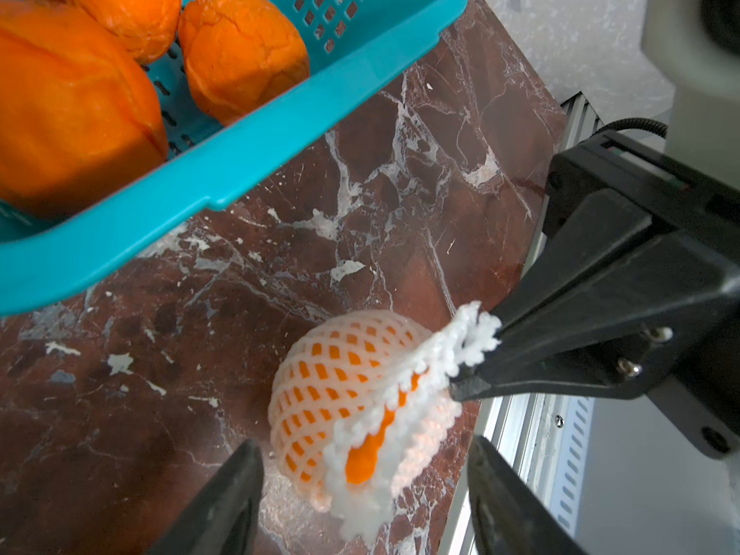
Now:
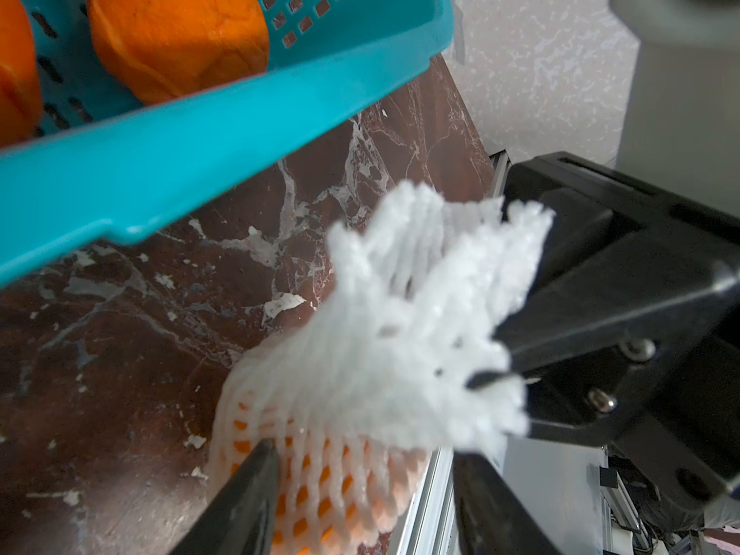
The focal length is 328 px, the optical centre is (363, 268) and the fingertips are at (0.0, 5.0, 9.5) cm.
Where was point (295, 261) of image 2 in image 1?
[353, 233]
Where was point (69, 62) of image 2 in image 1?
[178, 109]
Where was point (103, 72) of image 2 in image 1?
[199, 111]
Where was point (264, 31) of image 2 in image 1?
[302, 49]
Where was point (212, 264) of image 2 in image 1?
[287, 241]
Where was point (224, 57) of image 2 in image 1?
[274, 79]
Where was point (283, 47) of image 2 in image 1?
[325, 53]
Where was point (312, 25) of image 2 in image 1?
[345, 27]
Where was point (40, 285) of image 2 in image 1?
[180, 264]
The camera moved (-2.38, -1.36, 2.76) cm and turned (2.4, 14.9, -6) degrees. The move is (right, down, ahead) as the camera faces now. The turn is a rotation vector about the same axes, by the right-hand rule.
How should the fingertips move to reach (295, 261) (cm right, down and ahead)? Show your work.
Match in image 1: (353, 233)
Lens distortion: small
With the camera's turn undone = (353, 233) rotated by (-2.4, -14.9, 6) degrees = (269, 240)
Parallax in x = 269 - 295 = -26 px
Pixels from centre = 269 - 363 = -94 px
Depth = (focal length * move right - pixels from centre * move ahead) / parallax = (328 * (-2.38) - (-94) * 2.76) / (-26) = (-780.64 - (-259.44)) / (-26) = -521.2 / (-26) = 20.0 cm
Right of the camera = (x - centre x) * depth / focal length = (295 - 363) * 20.0 / 328 = -4.1 cm
Down from the camera = (y - centre y) * depth / focal length = (261 - 268) * 20.0 / 328 = -0.4 cm
Offset = (right, down, depth) - fingertips = (-4.1, -0.4, 20.0) - (0.0, 5.0, 9.5) = (-4.1, -5.4, 10.5) cm
Between the fingers? no
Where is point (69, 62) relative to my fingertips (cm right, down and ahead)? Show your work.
Match in image 1: (178, 109)
Lens distortion: small
With the camera's turn undone = (178, 109) rotated by (-2.4, -14.9, 6) degrees = (72, 69)
Parallax in y = 69 - 62 = 7 px, too small to triangulate
Estimated depth: about 13.0 cm
Right of the camera: about -11.7 cm
Down from the camera: about -7.7 cm
Offset = (right, down, depth) - fingertips = (-11.7, -7.7, 13.0) - (0.0, 5.0, 9.5) = (-11.7, -12.7, 3.5) cm
Between the fingers? no
